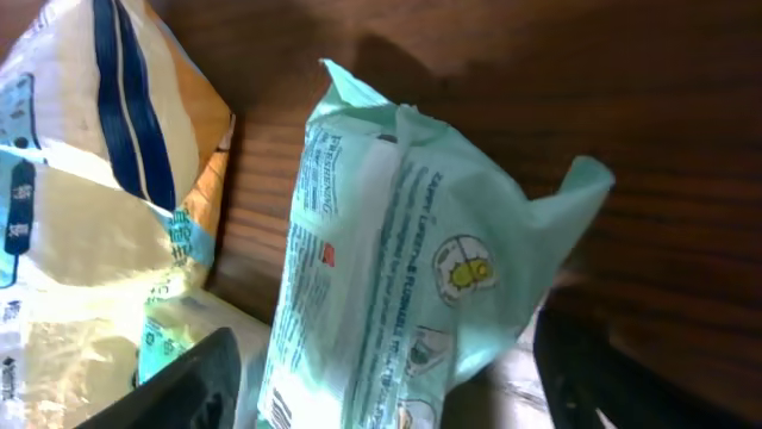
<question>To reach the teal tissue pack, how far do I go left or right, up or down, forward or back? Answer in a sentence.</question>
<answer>Move the gripper 9 mm right, 36 mm up and 13 mm back.</answer>
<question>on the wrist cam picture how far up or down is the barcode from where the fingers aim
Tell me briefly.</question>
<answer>A correction of 29 mm down.</answer>
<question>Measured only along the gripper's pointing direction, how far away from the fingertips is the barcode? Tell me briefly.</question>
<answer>About 7 mm, forward only.</answer>
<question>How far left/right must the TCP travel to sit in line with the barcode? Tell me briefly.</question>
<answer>Roughly 29 mm left for the barcode.</answer>
